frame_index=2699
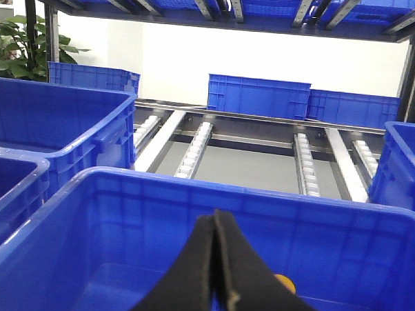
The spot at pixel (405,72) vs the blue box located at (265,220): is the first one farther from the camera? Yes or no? yes
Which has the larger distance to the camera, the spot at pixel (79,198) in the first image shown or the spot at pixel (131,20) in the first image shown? The spot at pixel (131,20) in the first image shown is deeper.
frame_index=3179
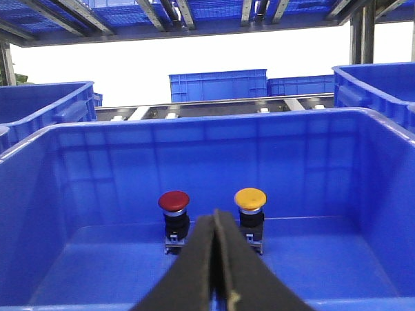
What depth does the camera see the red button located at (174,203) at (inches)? 16.7 in from the camera.
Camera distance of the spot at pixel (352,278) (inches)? The spot at pixel (352,278) sits about 15.3 in away.
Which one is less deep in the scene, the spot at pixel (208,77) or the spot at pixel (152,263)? The spot at pixel (152,263), it seems.
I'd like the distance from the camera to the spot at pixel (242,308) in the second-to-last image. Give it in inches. Its depth is about 2.5 in.
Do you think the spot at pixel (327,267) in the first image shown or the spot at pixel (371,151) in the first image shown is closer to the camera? It looks like the spot at pixel (327,267) in the first image shown is nearer.
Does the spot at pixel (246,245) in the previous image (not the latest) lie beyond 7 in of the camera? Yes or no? no
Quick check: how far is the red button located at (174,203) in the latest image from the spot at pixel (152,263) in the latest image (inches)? 3.3 in
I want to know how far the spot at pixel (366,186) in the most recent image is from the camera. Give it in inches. I'd say 16.9 in.
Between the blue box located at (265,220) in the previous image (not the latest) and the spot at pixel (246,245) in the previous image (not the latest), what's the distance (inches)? About 14.0 in apart.
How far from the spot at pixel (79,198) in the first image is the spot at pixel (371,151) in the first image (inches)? Around 36.0 in, point to point.
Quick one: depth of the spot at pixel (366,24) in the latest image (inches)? The camera is 74.8 in from the spot at pixel (366,24) in the latest image.
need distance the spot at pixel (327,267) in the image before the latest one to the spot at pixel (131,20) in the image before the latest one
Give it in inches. I get 78.7 in.
